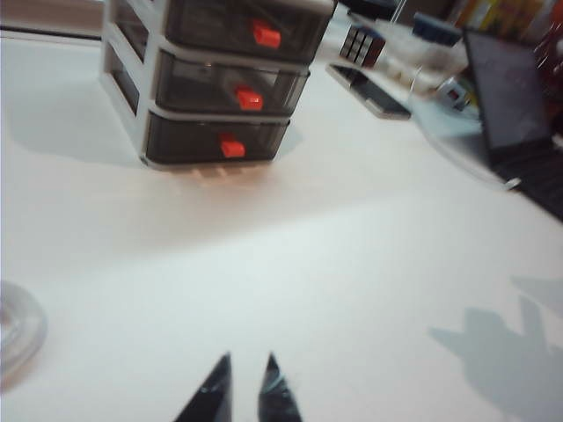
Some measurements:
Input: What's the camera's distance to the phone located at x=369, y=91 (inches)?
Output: I'd estimate 25.8 in.
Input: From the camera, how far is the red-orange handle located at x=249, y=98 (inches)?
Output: The camera is 12.3 in from the red-orange handle located at x=249, y=98.
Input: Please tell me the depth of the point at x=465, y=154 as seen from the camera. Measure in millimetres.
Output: Estimated at 614 mm.
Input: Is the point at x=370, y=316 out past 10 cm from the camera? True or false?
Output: true
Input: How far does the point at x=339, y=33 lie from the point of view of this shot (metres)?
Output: Somewhere near 0.942 m.
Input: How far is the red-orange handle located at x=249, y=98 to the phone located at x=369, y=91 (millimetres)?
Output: I get 393 mm.
